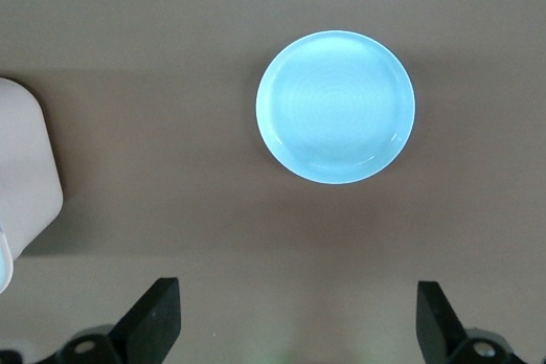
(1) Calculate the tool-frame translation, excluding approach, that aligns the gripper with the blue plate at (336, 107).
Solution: 2.2 centimetres right, 6.3 centimetres up
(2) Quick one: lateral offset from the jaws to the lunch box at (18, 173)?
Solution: 31.6 centimetres left
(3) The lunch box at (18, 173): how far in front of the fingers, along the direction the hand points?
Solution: 26.6 centimetres
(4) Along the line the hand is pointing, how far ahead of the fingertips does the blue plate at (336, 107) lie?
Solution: 33.0 centimetres
